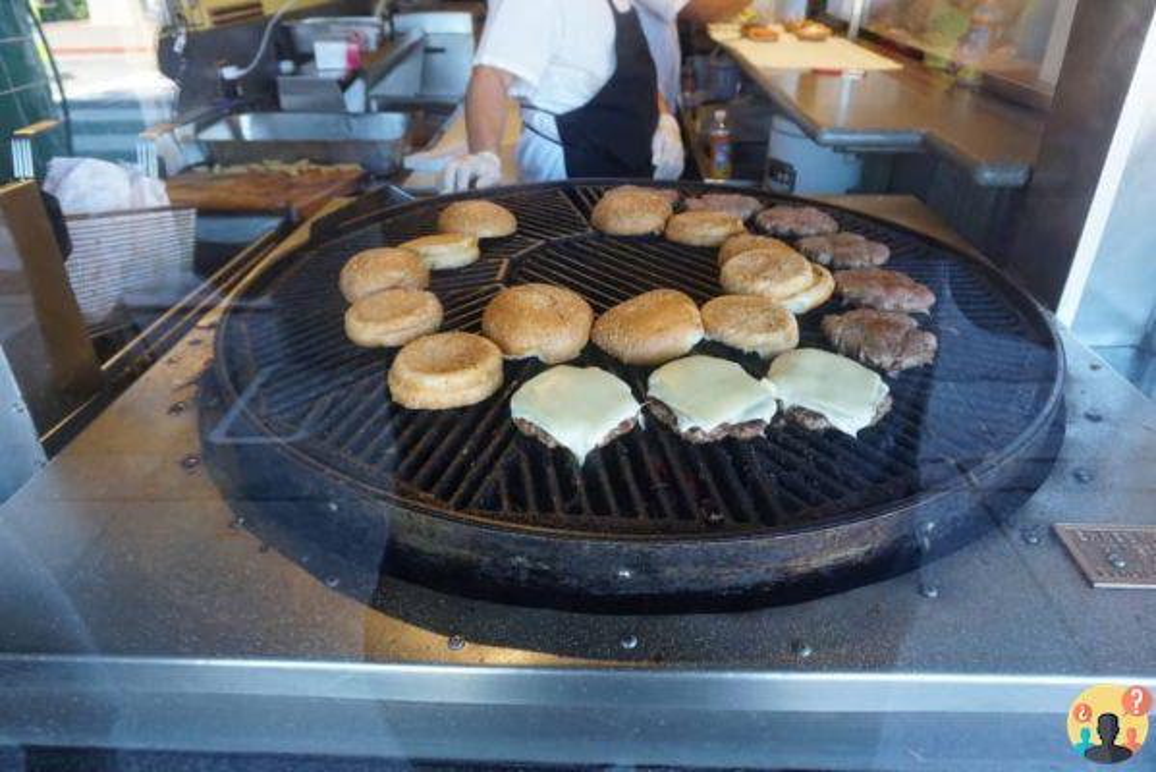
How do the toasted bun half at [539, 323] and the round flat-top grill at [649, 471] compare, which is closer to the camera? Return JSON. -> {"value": "round flat-top grill"}
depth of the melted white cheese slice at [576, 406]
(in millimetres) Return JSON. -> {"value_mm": 836}
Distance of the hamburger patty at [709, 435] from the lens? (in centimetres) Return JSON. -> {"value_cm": 82.7}
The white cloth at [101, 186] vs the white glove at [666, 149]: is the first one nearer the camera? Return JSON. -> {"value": true}
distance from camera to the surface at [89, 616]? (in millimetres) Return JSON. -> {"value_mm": 710}
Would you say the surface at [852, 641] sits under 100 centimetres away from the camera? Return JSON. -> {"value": true}
